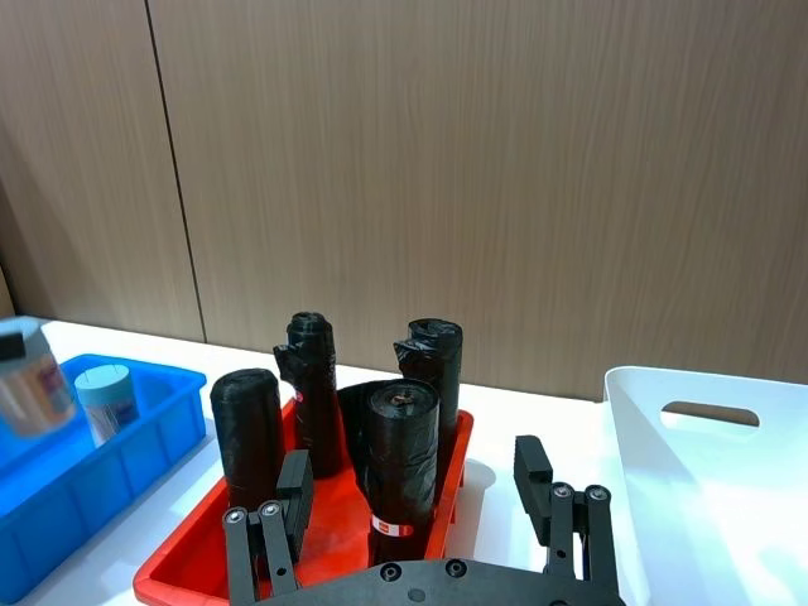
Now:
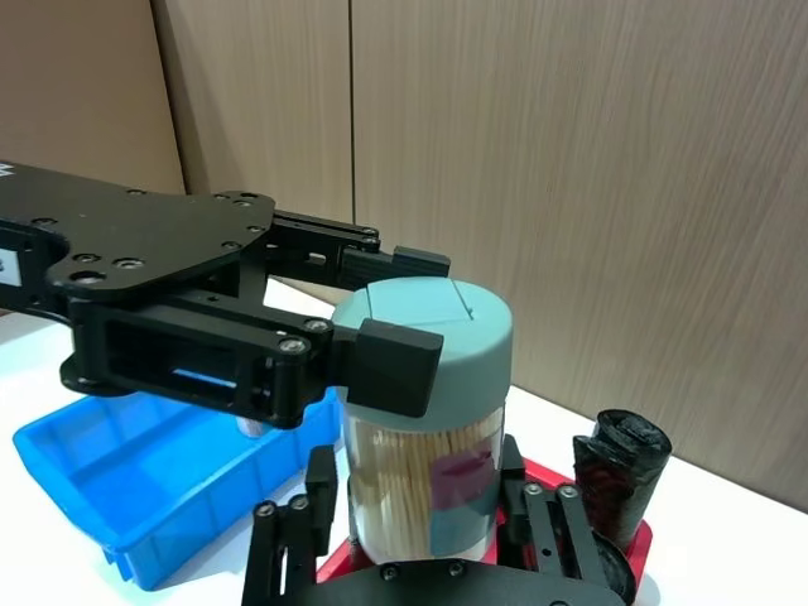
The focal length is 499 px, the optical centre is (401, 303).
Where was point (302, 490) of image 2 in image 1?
[173, 482]
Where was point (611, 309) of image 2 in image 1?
[421, 276]
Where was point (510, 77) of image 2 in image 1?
[305, 102]
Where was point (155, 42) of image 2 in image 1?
out of view
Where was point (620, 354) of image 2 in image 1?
[436, 312]
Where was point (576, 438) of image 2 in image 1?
[395, 343]
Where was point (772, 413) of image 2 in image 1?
[547, 327]
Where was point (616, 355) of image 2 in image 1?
[434, 314]
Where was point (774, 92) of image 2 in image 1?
[484, 92]
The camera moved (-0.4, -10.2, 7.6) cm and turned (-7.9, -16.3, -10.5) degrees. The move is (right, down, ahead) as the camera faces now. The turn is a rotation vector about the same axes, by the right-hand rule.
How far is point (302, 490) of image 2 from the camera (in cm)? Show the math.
Same point in image 1: (173, 482)
Lens distortion: small
With the camera's turn undone = (173, 482) rotated by (7.9, 16.3, 10.5) degrees = (314, 369)
Shift in y = 369 - 490 = -121 px
Pixels from centre = 369 - 303 = 66 px
Depth = (focal length * move down - pixels from centre * move ahead) / shift = (499 * (-10.2) - 66 * 7.6) / (-121) = (-5089.8 - 501.6) / (-121) = -5591.4 / (-121) = 46.2 cm
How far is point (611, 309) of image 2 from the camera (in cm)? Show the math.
Same point in image 1: (421, 276)
Lens distortion: small
With the camera's turn undone = (421, 276) rotated by (7.9, 16.3, 10.5) degrees = (582, 221)
Shift in y = 221 - 309 = -88 px
Pixels from centre = 221 - 303 = -82 px
Depth = (focal length * move down - pixels from centre * move ahead) / shift = (499 * (-10.2) - (-82) * 7.6) / (-88) = (-5089.8 - (-623.2)) / (-88) = -4466.6 / (-88) = 50.8 cm
